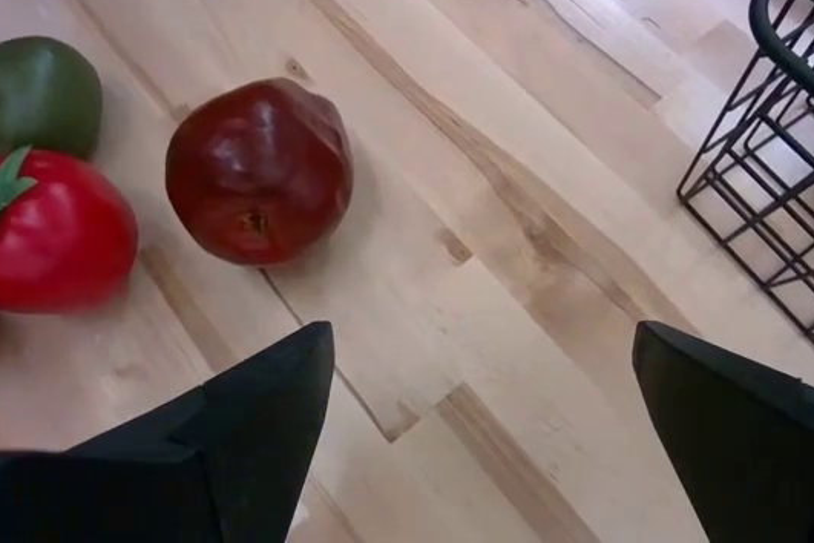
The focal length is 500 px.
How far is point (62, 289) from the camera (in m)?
0.200
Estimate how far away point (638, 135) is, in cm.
27.3
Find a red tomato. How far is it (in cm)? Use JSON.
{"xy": [48, 227], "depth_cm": 19.1}
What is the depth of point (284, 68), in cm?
28.9
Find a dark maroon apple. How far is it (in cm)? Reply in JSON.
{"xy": [258, 171], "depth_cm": 18.9}
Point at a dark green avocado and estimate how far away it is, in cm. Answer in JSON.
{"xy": [32, 91], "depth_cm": 23.2}
